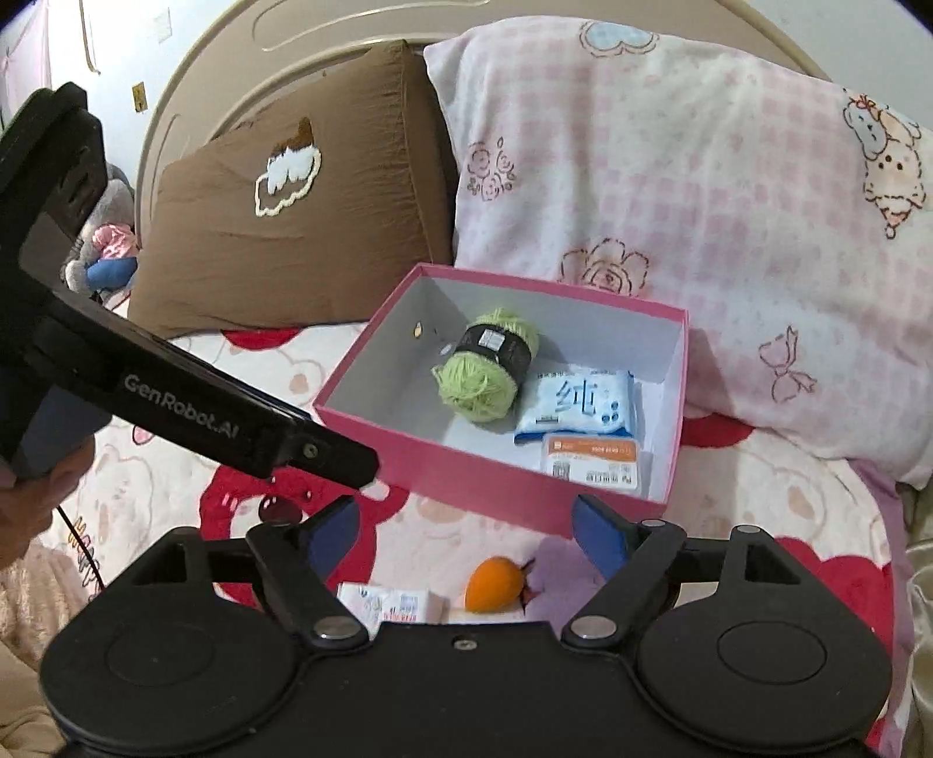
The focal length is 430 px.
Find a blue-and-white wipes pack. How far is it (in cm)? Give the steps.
Location: (584, 401)
Edge pixels: (519, 407), (634, 401)
Size in the image = sqrt((634 - 519)^2 + (407 - 401)^2) = 115 px
Real size: about 11.5 cm
Depth = focal length * real size / size in the image = 430 * 11.5 / 115 = 43.0 cm
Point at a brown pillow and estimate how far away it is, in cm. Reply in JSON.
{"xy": [218, 264], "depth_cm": 55.1}
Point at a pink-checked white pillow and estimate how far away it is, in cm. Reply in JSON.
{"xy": [740, 190], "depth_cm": 30.0}
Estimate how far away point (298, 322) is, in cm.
56.7
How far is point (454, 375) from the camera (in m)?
0.403
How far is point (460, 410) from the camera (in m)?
0.414
